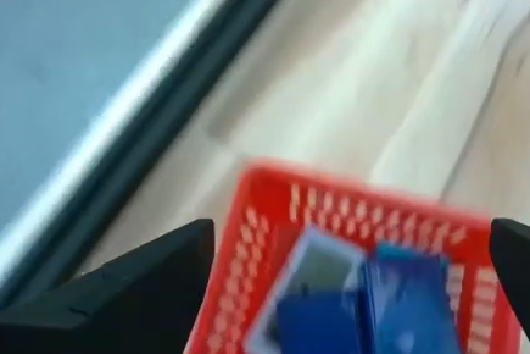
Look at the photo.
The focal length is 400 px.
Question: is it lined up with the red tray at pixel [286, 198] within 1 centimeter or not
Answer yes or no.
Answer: No.

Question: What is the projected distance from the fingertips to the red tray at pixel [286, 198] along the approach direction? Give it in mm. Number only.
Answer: 55

